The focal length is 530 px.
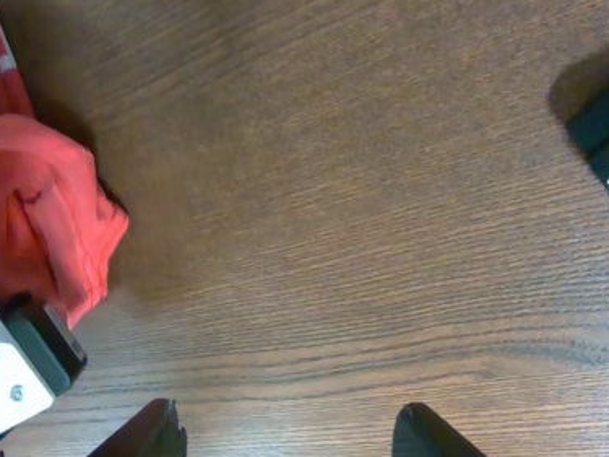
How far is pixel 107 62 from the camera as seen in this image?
0.281 m

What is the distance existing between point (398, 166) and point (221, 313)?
125 mm

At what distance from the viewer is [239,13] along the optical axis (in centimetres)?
24.8

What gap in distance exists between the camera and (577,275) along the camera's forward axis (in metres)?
0.218

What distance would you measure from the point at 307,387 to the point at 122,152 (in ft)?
0.536

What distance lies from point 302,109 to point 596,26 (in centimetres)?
12.1

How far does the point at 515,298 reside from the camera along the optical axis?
229mm

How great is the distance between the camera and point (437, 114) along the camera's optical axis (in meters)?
0.225

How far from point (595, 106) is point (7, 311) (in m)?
0.247

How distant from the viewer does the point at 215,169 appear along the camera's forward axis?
10.64 inches

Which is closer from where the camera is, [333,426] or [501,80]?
[501,80]

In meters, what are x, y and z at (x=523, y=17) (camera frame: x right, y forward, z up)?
(0.084, 0.206, 0.081)

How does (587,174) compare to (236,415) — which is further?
(236,415)

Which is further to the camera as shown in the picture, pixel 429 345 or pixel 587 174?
pixel 429 345

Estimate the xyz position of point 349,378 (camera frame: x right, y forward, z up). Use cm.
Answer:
(2.3, 26.7, -7.6)

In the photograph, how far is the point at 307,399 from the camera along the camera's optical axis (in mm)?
278

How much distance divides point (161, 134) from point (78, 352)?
0.117 meters

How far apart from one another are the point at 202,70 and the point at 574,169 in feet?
0.571

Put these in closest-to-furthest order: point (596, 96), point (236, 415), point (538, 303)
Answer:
point (596, 96) < point (538, 303) < point (236, 415)

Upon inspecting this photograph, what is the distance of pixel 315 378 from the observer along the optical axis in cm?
27.4

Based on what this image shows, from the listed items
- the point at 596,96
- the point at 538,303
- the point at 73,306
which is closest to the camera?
the point at 596,96

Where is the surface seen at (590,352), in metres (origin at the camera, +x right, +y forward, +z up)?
(0.119, 0.222, -0.052)

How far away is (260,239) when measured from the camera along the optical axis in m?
0.269
